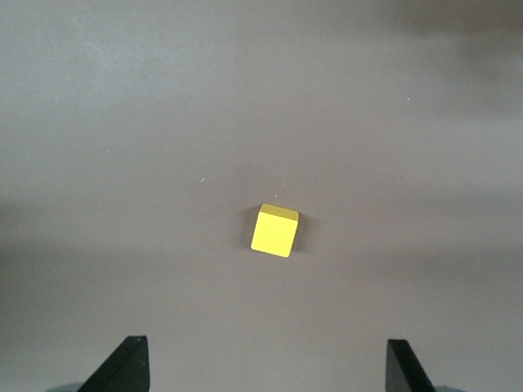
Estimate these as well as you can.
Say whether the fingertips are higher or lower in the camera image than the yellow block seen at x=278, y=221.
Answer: The fingertips are lower in the camera image.
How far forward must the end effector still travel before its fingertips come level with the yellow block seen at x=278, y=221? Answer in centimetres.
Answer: 34.1 centimetres from the fingertips.
